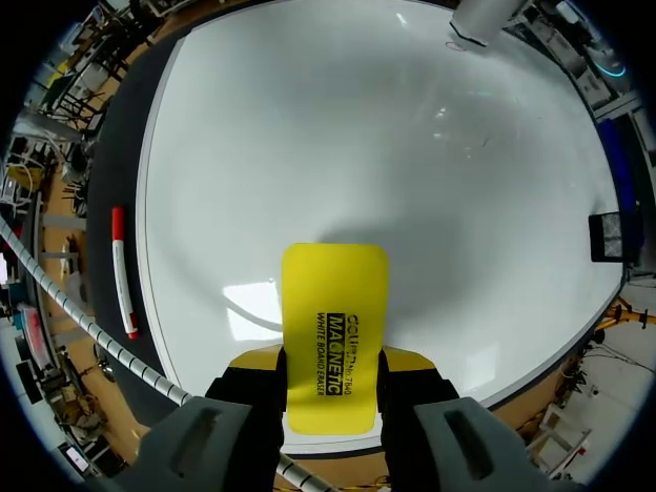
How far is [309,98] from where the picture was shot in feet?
0.525

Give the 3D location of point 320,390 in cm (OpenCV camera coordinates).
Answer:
(-0.4, 6.9, 9.0)

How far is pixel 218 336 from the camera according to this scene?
154 millimetres

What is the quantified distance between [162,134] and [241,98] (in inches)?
3.78

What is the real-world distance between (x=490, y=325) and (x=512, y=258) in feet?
0.212

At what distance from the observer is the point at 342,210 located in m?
0.155

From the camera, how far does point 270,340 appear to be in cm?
15.3

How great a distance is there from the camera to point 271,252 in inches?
6.12

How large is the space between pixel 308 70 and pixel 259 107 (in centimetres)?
6.1

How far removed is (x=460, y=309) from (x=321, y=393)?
128 mm

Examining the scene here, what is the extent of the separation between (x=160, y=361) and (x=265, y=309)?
0.144 m

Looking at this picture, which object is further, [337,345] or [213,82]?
[213,82]

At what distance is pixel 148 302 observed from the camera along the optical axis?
0.516 feet

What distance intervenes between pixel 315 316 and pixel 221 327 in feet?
0.348

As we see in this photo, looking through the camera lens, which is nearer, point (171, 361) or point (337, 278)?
point (337, 278)

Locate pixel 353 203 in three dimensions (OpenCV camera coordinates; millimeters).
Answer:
(18, -30, 155)

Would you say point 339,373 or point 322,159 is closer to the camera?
point 339,373

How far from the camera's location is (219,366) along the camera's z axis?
0.154 m

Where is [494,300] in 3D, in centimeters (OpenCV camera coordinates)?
(14.5, 4.6, 14.9)

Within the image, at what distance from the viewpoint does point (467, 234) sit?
0.499 feet

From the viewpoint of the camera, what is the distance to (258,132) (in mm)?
160
